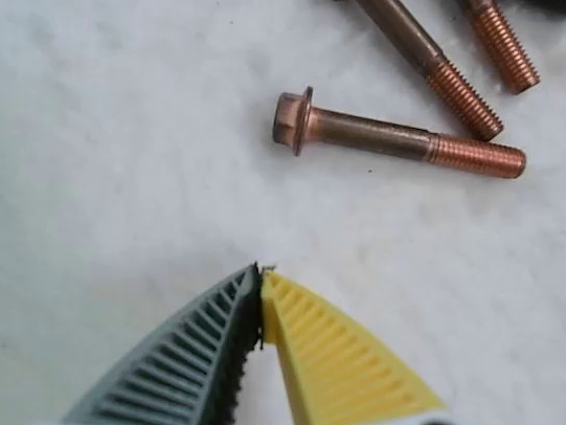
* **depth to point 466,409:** 134 millimeters
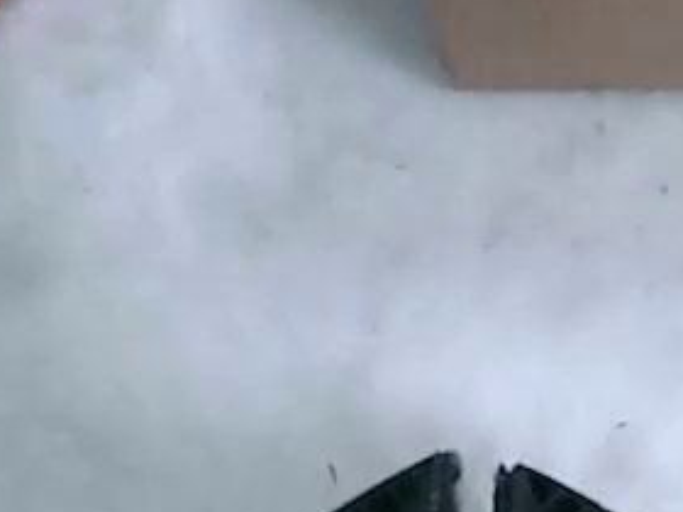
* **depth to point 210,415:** 165 millimeters
